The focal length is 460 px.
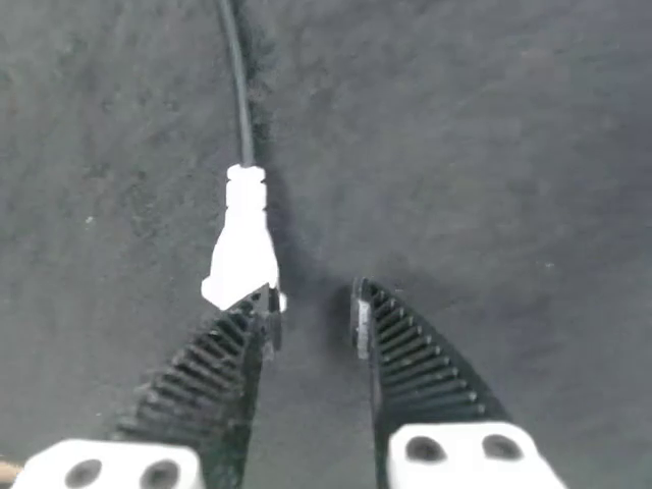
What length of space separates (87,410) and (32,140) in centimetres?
9.8

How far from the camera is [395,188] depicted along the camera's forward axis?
0.414 feet

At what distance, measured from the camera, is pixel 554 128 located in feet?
0.389

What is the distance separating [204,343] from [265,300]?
2.1 cm

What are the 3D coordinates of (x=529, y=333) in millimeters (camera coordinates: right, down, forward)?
(67, 31, 148)

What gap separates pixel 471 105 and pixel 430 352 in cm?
6.2

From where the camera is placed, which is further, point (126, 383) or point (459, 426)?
point (126, 383)

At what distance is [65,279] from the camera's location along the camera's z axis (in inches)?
5.57

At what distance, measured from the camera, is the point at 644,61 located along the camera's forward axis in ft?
0.364

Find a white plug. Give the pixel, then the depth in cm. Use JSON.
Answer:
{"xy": [241, 259], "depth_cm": 12.7}

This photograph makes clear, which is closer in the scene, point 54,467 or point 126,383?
point 54,467

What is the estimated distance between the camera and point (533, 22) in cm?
10.8

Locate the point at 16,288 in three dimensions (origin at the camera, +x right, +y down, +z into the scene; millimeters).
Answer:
(-94, 16, 143)

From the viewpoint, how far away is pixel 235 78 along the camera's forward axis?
0.373 feet

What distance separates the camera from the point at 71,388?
0.529 ft

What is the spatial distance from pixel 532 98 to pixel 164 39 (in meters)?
0.090

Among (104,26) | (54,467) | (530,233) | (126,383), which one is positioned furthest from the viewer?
(126,383)

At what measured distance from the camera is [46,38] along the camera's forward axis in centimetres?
11.0
